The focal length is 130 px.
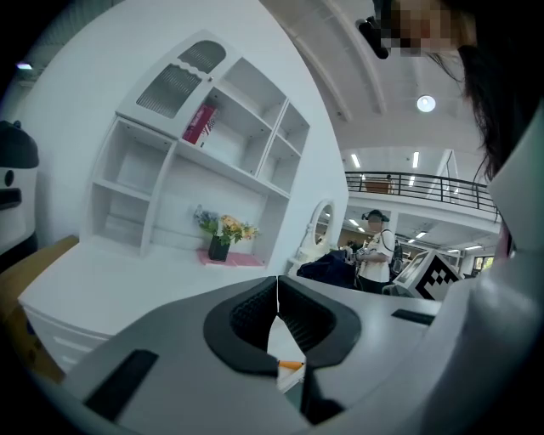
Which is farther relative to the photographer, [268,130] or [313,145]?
[313,145]

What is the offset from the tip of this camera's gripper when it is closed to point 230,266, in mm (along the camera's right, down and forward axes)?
(-249, 231, 560)

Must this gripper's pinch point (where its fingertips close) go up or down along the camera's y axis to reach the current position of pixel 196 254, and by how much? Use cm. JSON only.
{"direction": "down", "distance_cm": 17.2}

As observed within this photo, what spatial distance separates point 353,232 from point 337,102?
5854 mm

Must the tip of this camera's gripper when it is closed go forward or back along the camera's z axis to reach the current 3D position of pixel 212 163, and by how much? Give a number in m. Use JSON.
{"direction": "forward", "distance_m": 0.476}

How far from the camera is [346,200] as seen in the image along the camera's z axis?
7.672 feet

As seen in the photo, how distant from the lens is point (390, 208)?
121.07 inches

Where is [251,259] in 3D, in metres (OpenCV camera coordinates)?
(-0.162, 0.313, 0.875)

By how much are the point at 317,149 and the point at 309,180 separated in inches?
16.13

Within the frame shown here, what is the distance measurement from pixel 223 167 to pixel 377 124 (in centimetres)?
624.7

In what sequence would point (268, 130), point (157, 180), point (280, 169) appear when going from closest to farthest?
point (157, 180), point (268, 130), point (280, 169)

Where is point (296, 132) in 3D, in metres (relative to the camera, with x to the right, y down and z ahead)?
(0.187, -0.706, 0.962)

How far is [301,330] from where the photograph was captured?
7.4 cm

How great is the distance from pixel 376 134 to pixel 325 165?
485.6 centimetres

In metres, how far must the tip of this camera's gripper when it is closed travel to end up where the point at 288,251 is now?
1.286

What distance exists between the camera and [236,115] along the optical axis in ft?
1.975

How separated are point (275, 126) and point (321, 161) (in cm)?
100.9

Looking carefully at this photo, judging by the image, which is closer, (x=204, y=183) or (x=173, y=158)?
(x=173, y=158)

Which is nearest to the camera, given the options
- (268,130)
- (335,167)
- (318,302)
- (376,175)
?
(318,302)

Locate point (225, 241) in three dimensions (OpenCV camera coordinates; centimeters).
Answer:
(-24.2, 13.2, 61.4)

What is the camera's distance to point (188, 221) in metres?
0.671

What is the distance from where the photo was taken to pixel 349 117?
12.886 feet

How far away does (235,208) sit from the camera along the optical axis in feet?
2.829

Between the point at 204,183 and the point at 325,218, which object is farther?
the point at 325,218

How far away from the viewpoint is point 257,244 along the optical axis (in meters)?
0.956

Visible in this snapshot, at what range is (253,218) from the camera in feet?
3.190

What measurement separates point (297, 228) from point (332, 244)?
3.525 feet
